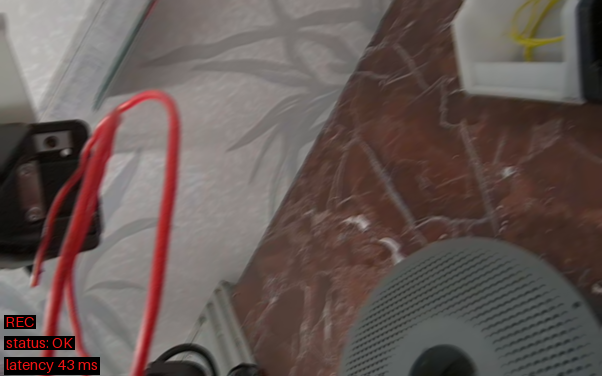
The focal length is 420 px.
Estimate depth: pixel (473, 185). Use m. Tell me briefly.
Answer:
The camera is 0.429 m from pixel (473, 185).
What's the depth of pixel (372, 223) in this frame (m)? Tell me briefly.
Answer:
Close to 0.525 m.
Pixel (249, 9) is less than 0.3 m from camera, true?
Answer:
No.
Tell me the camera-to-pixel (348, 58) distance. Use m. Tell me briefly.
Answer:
Its depth is about 0.793 m.
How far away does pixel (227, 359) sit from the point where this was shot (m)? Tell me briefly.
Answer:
Estimated at 0.665 m.
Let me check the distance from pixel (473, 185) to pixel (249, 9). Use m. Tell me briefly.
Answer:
0.468 m
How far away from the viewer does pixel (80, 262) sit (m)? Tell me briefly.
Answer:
0.706 m, roughly.
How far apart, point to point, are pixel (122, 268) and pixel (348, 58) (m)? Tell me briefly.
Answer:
Approximately 0.541 m.
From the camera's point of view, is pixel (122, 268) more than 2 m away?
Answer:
No.
